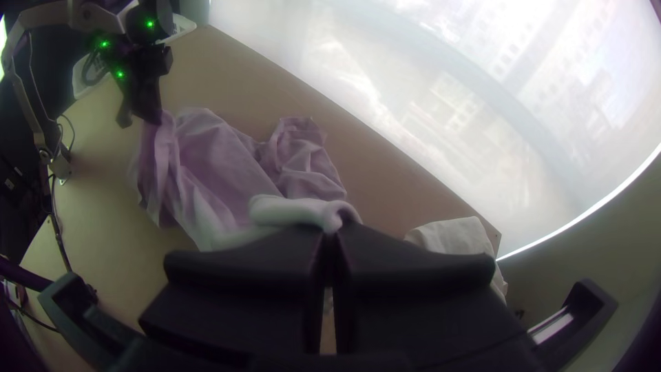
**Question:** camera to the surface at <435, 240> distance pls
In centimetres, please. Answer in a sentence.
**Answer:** It's about 38.5 cm away.

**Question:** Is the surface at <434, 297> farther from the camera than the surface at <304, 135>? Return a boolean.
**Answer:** False

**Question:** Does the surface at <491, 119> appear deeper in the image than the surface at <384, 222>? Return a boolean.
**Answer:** True

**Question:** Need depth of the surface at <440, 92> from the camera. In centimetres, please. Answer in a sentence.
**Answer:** The depth is 62.6 cm.

